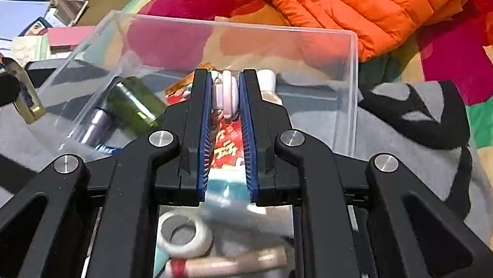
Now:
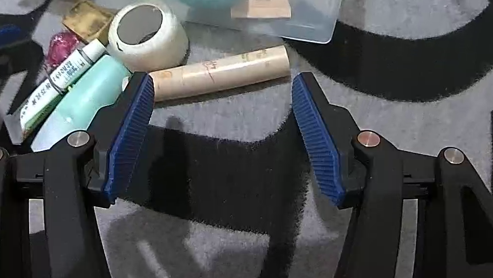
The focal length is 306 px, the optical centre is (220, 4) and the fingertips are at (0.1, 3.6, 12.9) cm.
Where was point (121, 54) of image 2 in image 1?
[166, 249]
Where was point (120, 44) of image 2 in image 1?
[165, 243]
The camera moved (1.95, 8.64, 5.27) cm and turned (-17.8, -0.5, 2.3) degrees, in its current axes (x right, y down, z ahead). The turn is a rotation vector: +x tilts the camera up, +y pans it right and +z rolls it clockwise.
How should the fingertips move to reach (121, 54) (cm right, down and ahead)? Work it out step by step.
Match in image 1: (166, 249)
Lens distortion: too large to triangulate
Depth ≈ 14.3 cm
Right of the camera ≈ -4.9 cm
Down from the camera ≈ 2.4 cm
From the fingertips = (right, down, depth) − fingertips = (-4.9, 2.4, 14.3) − (0.1, 3.6, 12.9) = (-5.0, -1.2, 1.4) cm
Between the fingers? no
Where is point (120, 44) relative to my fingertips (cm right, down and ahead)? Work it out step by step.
Match in image 1: (165, 243)
Lens distortion: too large to triangulate
Depth ≈ 14.5 cm
Right of the camera ≈ -5.0 cm
Down from the camera ≈ 2.0 cm
From the fingertips = (right, down, depth) − fingertips = (-5.0, 2.0, 14.5) − (0.1, 3.6, 12.9) = (-5.1, -1.6, 1.6) cm
Between the fingers? no
